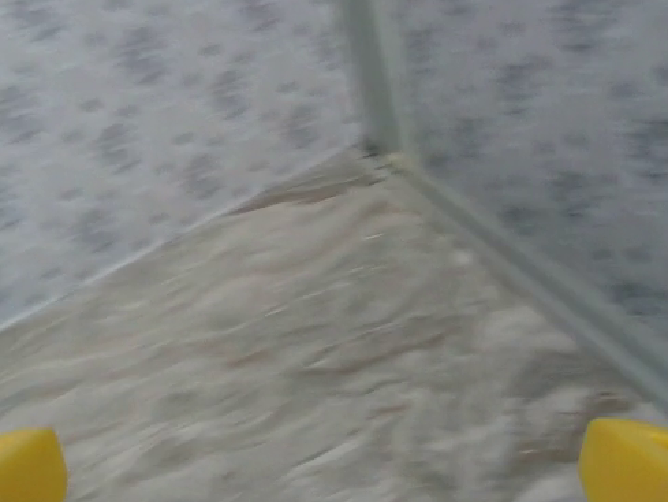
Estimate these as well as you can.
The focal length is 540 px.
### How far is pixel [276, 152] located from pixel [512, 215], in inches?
Estimated: 9.6 inches.

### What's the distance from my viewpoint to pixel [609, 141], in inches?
12.9 inches from the camera.

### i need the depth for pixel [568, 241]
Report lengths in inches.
The depth is 16.3 inches.

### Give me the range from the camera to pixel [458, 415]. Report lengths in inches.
Approximately 12.7 inches.

